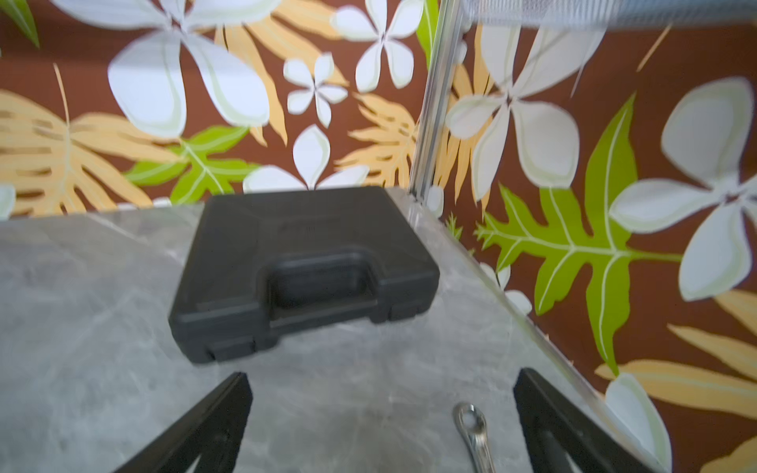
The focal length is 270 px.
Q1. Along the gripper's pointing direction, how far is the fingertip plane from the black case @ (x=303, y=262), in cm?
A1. That'd be 15.0 centimetres.

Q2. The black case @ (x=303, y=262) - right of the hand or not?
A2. No

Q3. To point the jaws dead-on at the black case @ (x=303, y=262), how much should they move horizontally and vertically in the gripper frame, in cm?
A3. Move 7.0 centimetres left and 4.5 centimetres down.

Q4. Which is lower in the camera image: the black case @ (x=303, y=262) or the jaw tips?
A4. The jaw tips are lower in the camera image.

